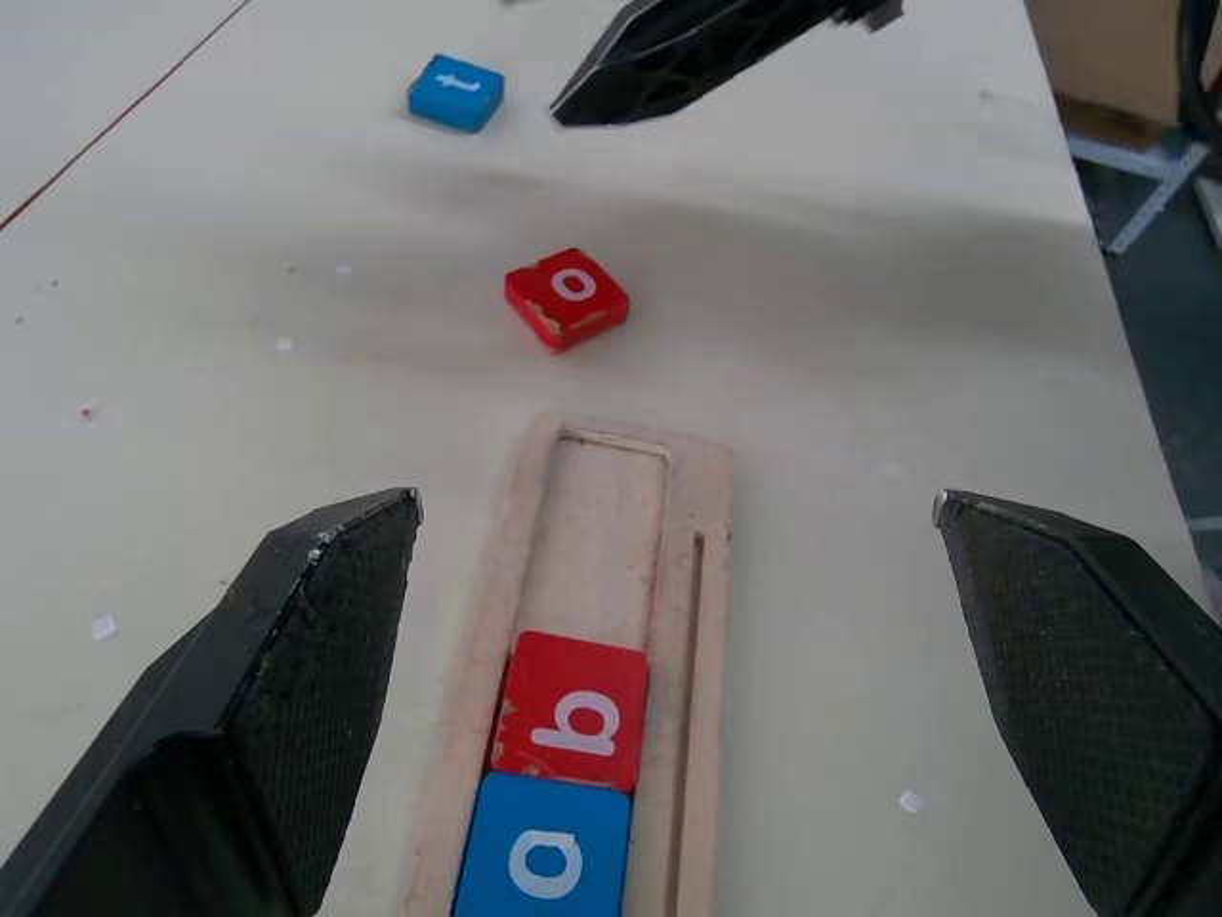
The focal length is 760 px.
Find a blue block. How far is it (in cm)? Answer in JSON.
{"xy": [548, 839], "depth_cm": 15.0}
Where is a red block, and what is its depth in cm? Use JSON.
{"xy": [569, 725], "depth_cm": 16.3}
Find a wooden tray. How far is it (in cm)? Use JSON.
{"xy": [608, 553], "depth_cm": 19.7}
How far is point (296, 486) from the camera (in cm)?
18.9
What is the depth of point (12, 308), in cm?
20.4
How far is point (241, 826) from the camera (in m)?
0.060
